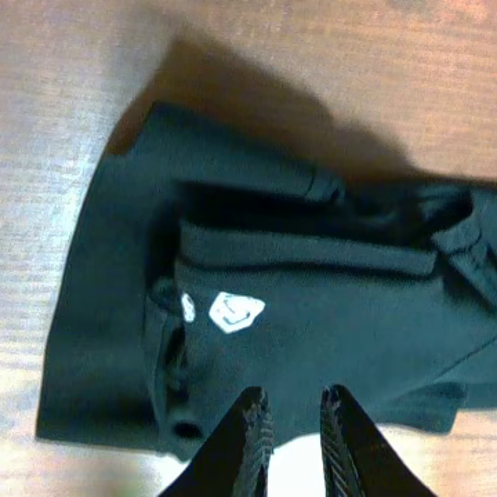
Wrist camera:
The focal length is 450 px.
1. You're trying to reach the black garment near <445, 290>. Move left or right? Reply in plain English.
To bring the tool in line with the black garment near <445, 290>, nudge it right.
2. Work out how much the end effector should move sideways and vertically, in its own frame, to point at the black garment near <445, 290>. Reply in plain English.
To center the black garment near <445, 290> on the tool axis, the gripper moves 72 mm to the right and 40 mm down.
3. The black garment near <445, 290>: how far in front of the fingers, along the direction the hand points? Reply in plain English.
Along the gripper's pointing direction, the black garment near <445, 290> lies ahead of the fingertips by 114 mm.
